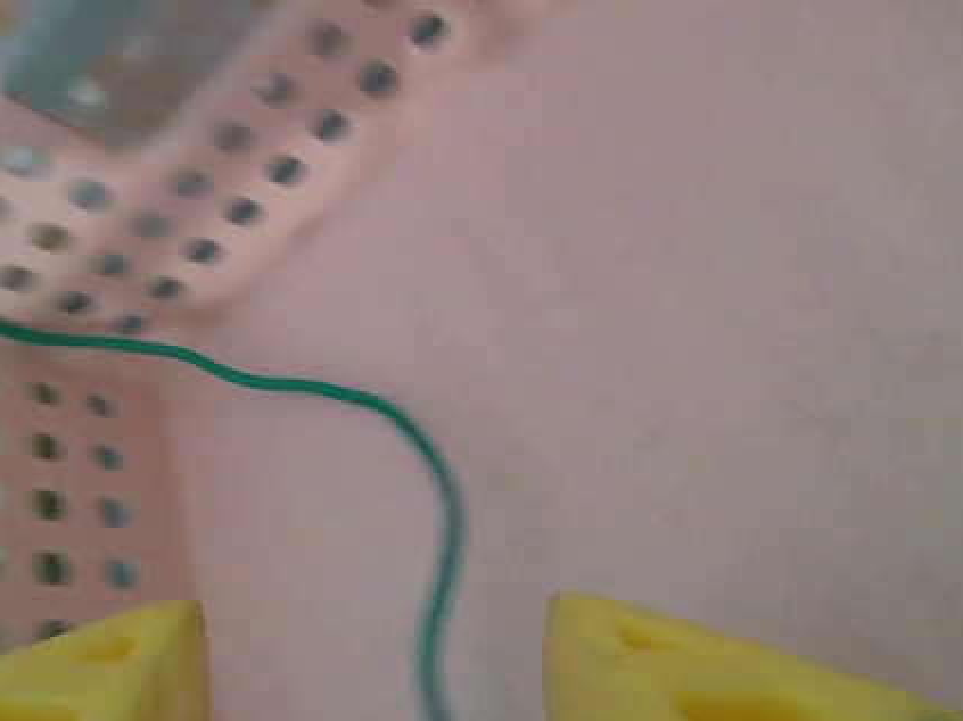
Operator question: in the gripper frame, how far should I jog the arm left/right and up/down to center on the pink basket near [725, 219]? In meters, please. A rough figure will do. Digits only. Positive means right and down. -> 0.06, -0.02
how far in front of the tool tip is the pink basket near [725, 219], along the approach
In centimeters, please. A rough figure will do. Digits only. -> 7
